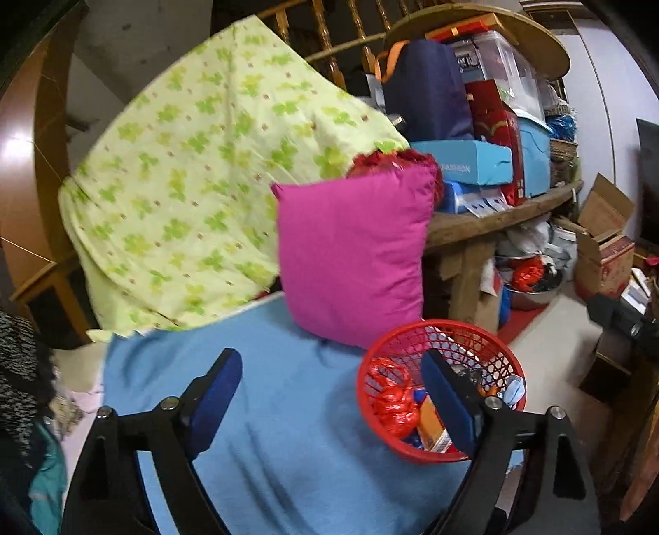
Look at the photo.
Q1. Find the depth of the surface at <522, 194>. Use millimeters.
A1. 611 mm

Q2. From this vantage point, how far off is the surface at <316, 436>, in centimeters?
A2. 37.3 cm

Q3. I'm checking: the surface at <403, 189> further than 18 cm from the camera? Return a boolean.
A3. true

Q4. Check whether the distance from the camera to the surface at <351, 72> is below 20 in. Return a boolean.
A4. false

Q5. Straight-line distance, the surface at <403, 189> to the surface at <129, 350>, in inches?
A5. 33.6 in

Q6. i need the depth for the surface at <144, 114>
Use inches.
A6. 27.9 in

